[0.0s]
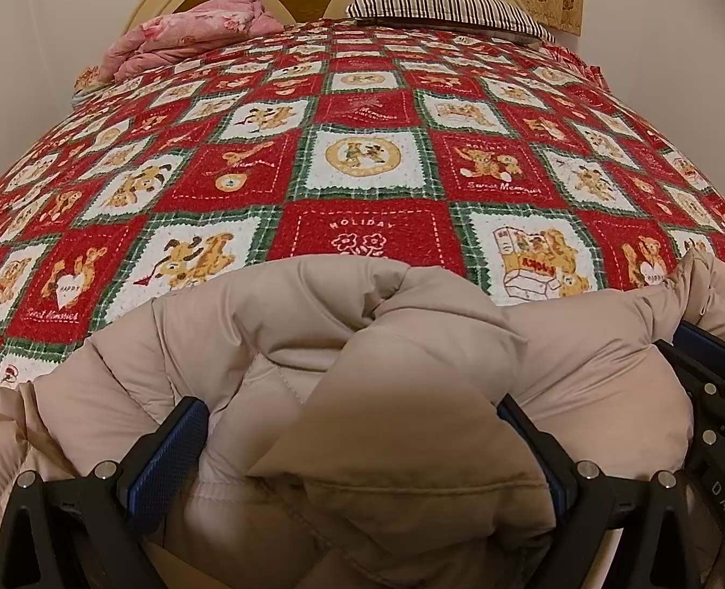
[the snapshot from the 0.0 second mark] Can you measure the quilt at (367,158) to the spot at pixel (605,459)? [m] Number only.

0.211

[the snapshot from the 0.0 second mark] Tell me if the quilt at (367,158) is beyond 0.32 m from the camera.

no

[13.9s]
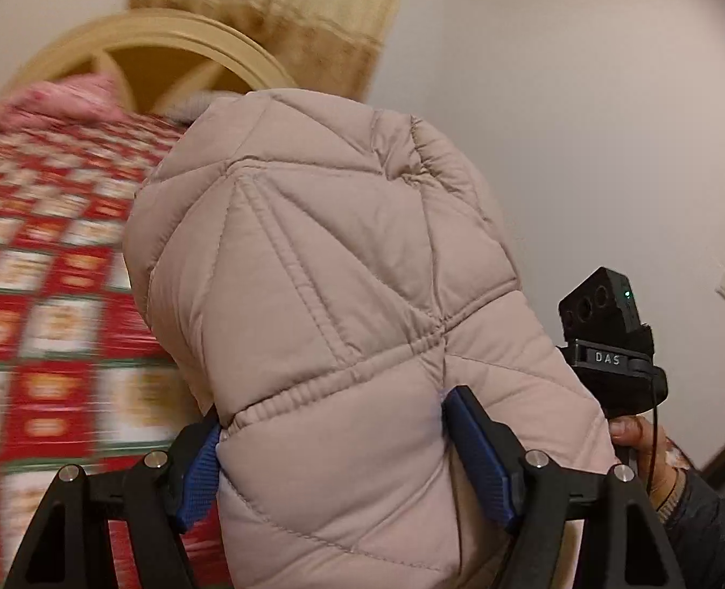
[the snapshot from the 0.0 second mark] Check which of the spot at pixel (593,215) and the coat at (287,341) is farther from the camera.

spot at pixel (593,215)

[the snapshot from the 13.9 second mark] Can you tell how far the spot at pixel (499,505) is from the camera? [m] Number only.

0.067

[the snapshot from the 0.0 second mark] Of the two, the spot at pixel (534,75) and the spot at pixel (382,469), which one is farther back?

spot at pixel (534,75)

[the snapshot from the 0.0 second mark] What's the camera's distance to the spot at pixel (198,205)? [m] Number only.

0.184

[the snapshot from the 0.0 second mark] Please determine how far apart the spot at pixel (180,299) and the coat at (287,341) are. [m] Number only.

0.048

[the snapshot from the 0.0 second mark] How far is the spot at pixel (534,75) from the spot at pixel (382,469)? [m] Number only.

0.627

